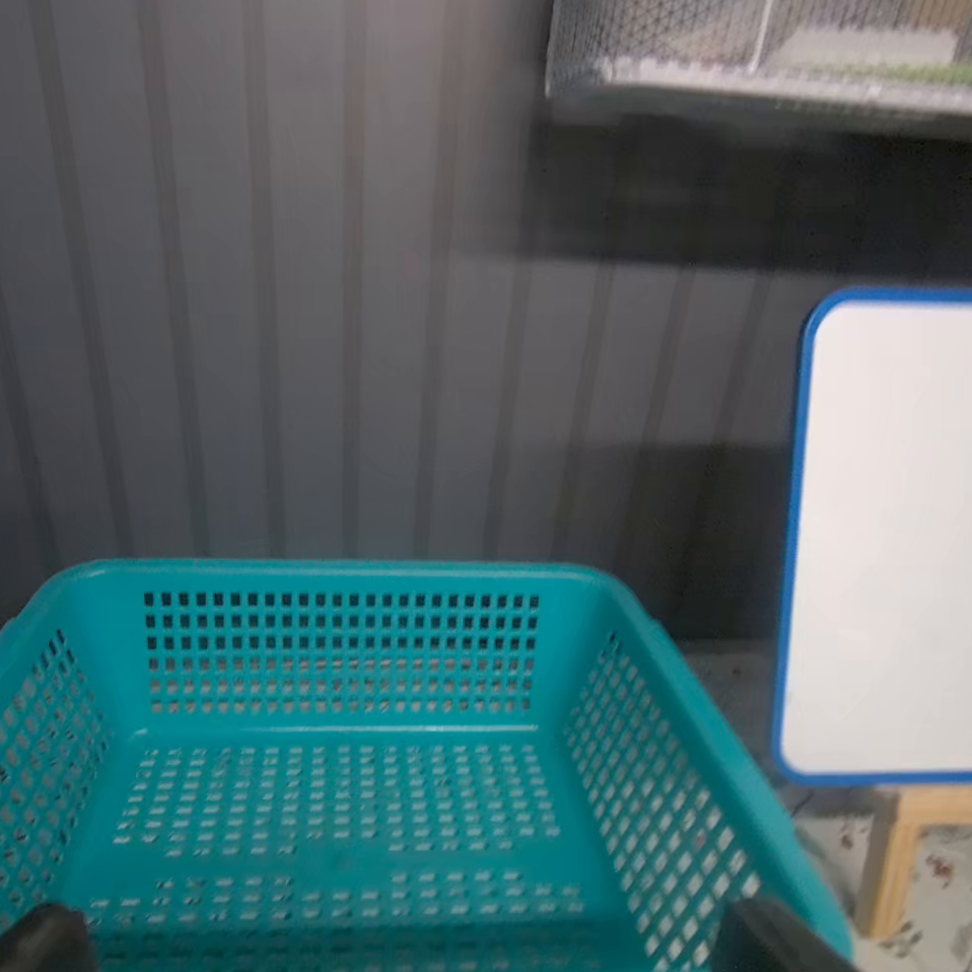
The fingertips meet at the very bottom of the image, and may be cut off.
**Question:** how far do I still have to push forward to be even with the teal basket seen at [392, 801]
**Answer:** 8.9 inches in the pointing direction.

